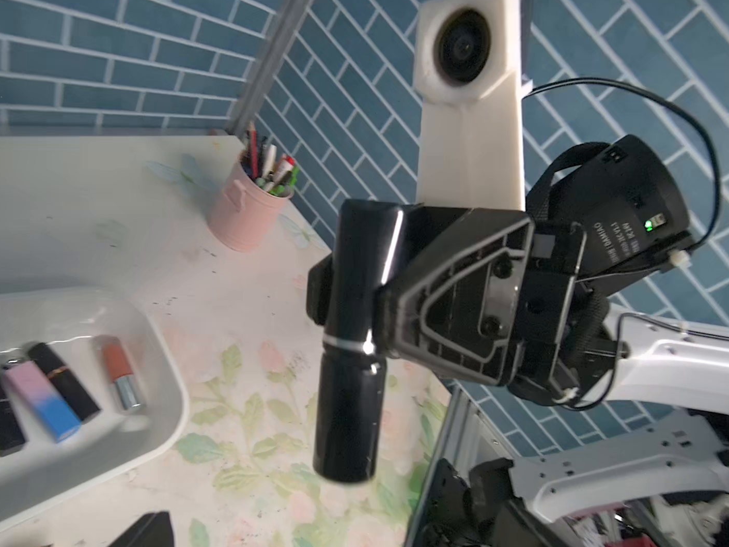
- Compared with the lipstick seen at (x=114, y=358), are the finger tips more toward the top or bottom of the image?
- bottom
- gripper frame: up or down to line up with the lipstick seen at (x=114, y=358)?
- down
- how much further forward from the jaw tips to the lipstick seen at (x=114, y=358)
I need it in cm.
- 24.1cm
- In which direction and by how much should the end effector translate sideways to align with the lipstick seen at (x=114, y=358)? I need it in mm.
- left by 225mm
